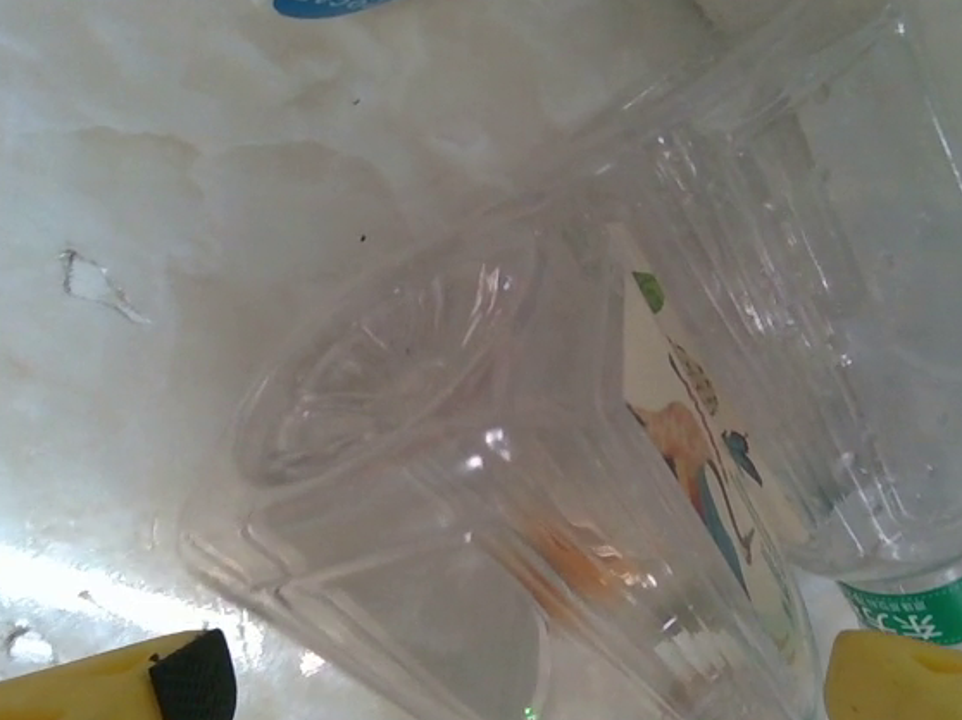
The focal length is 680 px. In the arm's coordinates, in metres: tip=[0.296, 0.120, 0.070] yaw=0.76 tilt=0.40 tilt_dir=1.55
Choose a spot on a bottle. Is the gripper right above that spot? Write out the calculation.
Bottle: at (788, 181)
Spot straight below the gripper: (448, 523)
Offset right in the picture ≈ 0.084 m
Offset up in the picture ≈ 0.077 m
Picture right, in the arm's axes = (cos(yaw), sin(yaw)) = (cos(0.76), sin(0.76)) = (0.725, 0.689)
Picture up, in the arm's axes = (-sin(yaw), cos(yaw)) = (-0.689, 0.725)
Move = offset right × picture right + offset up × picture up = 0.084 × (0.725, 0.689) + 0.077 × (-0.689, 0.725) = (0.008, 0.114) m
Goal = tip + move = (0.296, 0.120) + (0.008, 0.114) = (0.304, 0.234) m
Length of the move = √(0.008² + 0.114²) = 0.114 m
Lined up (within 0.02 m)? 0.114 ≥ 0.02, so no
